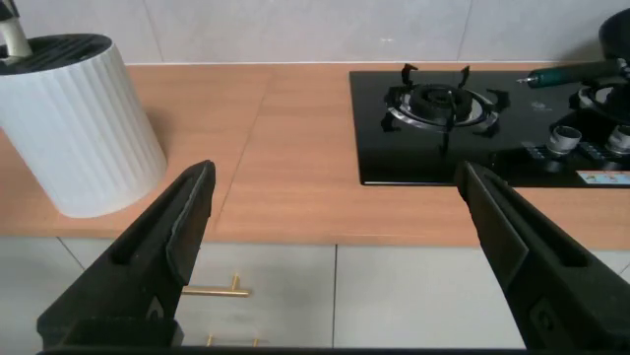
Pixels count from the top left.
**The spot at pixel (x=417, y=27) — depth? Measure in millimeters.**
809 mm

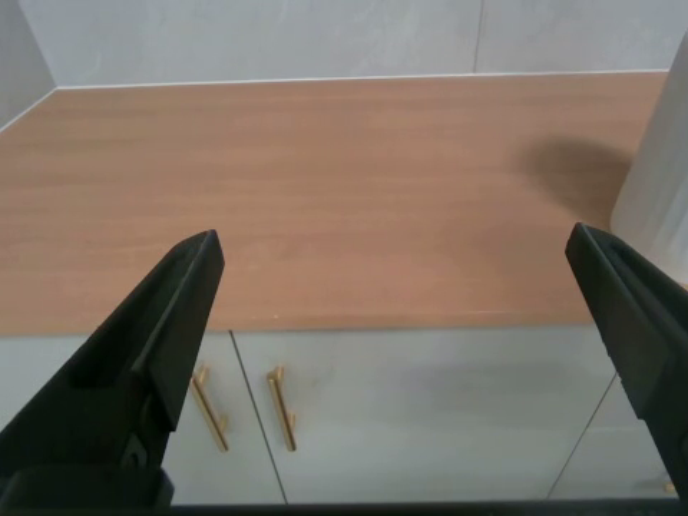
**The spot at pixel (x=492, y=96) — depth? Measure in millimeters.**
782 mm

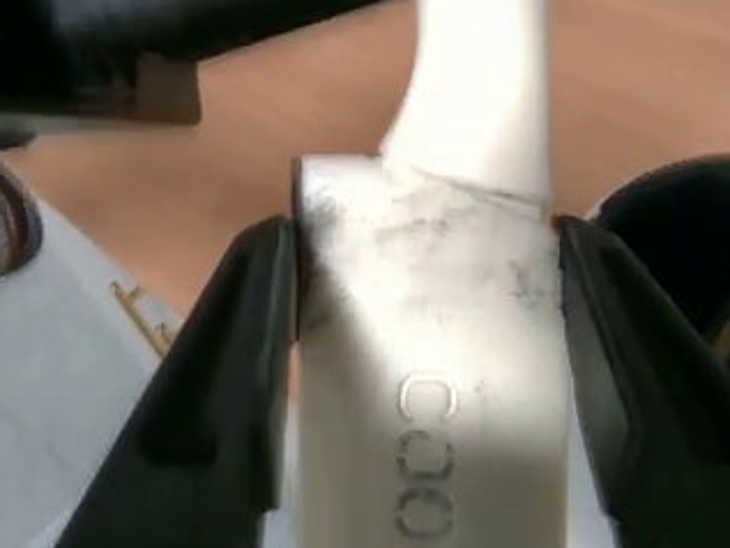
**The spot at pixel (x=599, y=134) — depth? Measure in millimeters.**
627 mm

